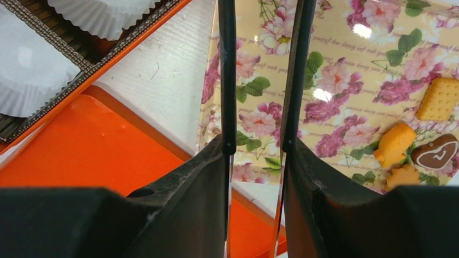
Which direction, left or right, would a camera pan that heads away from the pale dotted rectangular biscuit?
Left
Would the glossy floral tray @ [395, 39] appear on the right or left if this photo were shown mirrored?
Left
